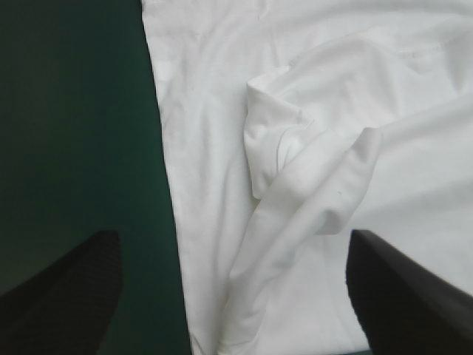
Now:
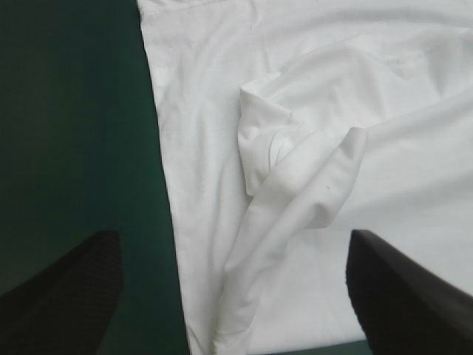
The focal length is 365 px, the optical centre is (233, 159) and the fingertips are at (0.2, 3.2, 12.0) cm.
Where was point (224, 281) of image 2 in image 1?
[229, 289]
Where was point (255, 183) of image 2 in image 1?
[262, 186]
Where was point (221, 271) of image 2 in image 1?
[226, 277]
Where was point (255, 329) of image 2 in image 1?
[260, 339]
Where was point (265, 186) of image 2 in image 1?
[273, 189]
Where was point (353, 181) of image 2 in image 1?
[366, 186]
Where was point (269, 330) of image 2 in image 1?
[275, 340]
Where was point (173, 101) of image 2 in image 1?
[176, 97]
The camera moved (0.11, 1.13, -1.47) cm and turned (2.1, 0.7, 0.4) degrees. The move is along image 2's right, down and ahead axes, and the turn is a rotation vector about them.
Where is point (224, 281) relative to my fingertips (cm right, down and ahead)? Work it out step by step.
Match in image 1: (229, 289)
Lens distortion: small
With the camera's turn undone = (229, 289) rotated by (-2.1, -0.7, -0.4) degrees = (225, 304)
Disparity in y = 304 - 281 = 23 px
Pixels from centre = 304 - 159 = 145 px
Depth = (focal length · move down - pixels from centre · move ahead) / disparity = (365 · 1.13 - 145 · (-1.47)) / 23 = (412.45 - (-213.15)) / 23 = 625.6 / 23 = 27.2 cm
Right of the camera = (x - centre x) · depth / focal length = (224 - 233) · 27.2 / 365 = -0.7 cm
Down from the camera = (y - centre y) · depth / focal length = (281 - 159) · 27.2 / 365 = 9.1 cm
From the fingertips = (right, down, depth) - fingertips = (-0.7, 9.1, 27.2) - (0.2, 3.2, 12.0) = (-0.9, 5.9, 15.2) cm
If I closed now, would that point be between the fingertips? no
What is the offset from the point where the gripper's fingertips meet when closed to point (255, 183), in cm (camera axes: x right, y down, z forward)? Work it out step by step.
Match in image 1: (262, 186)
Lens distortion: small
With the camera's turn undone = (262, 186) rotated by (-2.1, -0.7, -0.4) degrees = (258, 199)
Disparity in y = 199 - 183 = 16 px
Pixels from centre = 199 - 159 = 40 px
Depth = (focal length · move down - pixels from centre · move ahead) / disparity = (365 · 1.13 - 40 · (-1.47)) / 16 = (412.45 - (-58.8)) / 16 = 471.25 / 16 = 29.5 cm
Right of the camera = (x - centre x) · depth / focal length = (255 - 233) · 29.5 / 365 = 1.8 cm
Down from the camera = (y - centre y) · depth / focal length = (183 - 159) · 29.5 / 365 = 1.9 cm
From the fingertips = (right, down, depth) - fingertips = (1.8, 1.9, 29.5) - (0.2, 3.2, 12.0) = (1.6, -1.3, 17.5) cm
If I closed now, would that point be between the fingertips? no
